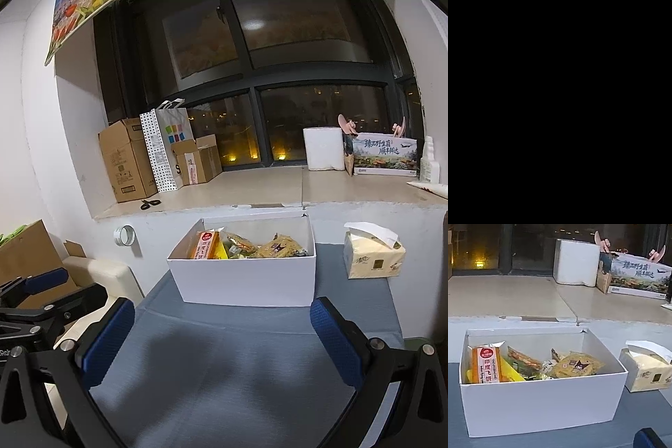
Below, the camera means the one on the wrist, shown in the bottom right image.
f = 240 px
the white box located at <541, 409> / the snacks located at <532, 363> distance - 4 in
the spot at pixel <487, 273> vs the white box located at <541, 409> farther - the spot at pixel <487, 273>
more distant of the snacks located at <532, 363> / the spot at pixel <547, 445> - the snacks located at <532, 363>
depth difference (the spot at pixel <507, 298> farther than the spot at pixel <605, 447>) - 12 in
